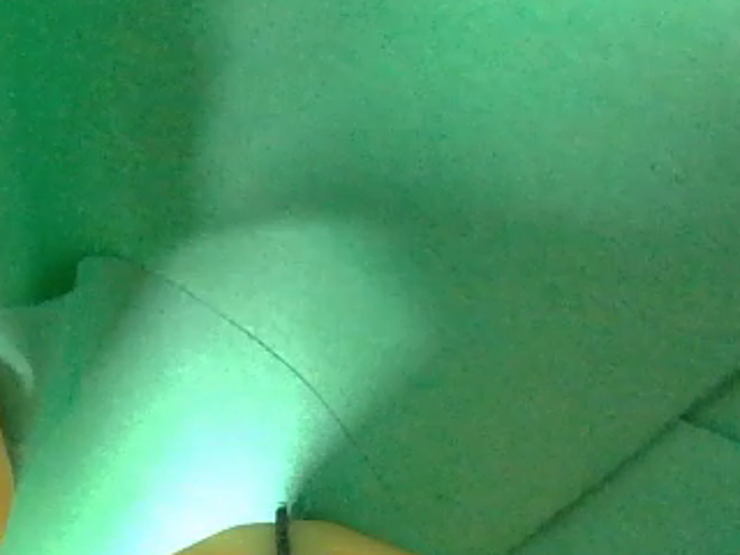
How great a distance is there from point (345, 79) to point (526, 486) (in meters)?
0.036

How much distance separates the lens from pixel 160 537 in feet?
0.343

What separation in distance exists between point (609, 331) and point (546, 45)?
2.1 centimetres

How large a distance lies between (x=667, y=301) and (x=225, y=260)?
0.041 metres

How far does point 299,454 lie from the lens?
9.0 centimetres

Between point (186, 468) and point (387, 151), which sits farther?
point (186, 468)

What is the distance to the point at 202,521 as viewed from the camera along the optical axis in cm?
10.2

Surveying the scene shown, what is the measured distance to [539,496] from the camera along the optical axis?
7.4cm

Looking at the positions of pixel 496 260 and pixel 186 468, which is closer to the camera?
pixel 496 260

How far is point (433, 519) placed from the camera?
0.082 m

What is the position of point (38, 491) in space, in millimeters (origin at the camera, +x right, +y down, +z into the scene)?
(-39, 25, 105)

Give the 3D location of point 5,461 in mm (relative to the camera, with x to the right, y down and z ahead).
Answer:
(-29, 15, 70)

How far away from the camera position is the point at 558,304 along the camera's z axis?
69 millimetres

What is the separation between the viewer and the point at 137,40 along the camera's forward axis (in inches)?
3.11

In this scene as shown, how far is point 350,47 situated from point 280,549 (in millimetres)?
45

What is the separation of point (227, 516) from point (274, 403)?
0.69 inches

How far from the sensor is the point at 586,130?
0.212ft

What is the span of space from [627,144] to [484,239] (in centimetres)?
1.4

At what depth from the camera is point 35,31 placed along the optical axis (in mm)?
71

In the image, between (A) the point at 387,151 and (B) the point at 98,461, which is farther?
(B) the point at 98,461

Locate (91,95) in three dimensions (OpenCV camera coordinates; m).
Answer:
(-0.025, -0.017, 0.079)
